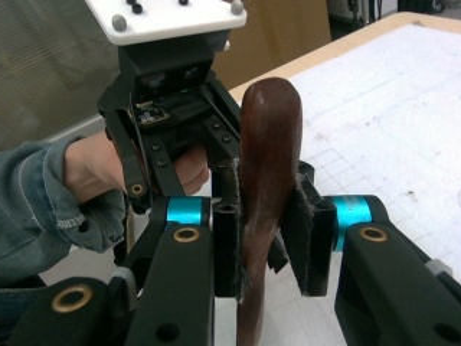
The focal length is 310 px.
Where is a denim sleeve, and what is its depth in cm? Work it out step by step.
Position in the image: (6, 221)
Endpoints: (9, 152), (30, 276)
Size in the image = sqrt((30 - 9)**2 + (276 - 152)**2) = 126 px
Real size ~ 12.9 cm
Depth = focal length * real size / size in the image = 310 * 12.9 / 126 = 31.7 cm
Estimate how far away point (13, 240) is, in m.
0.307
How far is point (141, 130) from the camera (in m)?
0.177
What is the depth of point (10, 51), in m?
2.106
